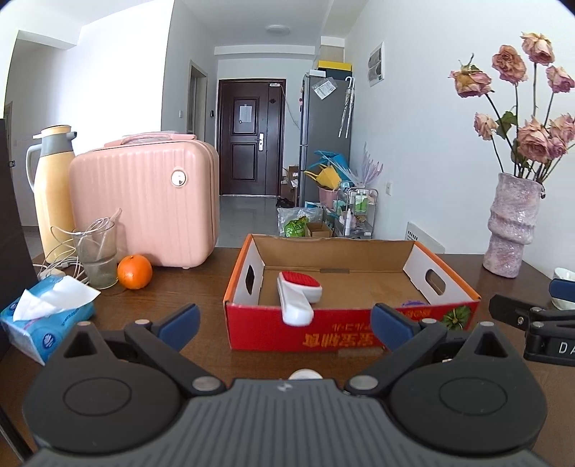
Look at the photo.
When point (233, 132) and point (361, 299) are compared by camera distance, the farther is point (233, 132).
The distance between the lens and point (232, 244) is 2.7 meters.
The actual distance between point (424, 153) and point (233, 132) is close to 3.7 meters.
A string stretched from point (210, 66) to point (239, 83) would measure 0.6 meters.
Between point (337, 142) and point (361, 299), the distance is 2.7 meters.
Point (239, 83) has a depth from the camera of 4.0 meters.
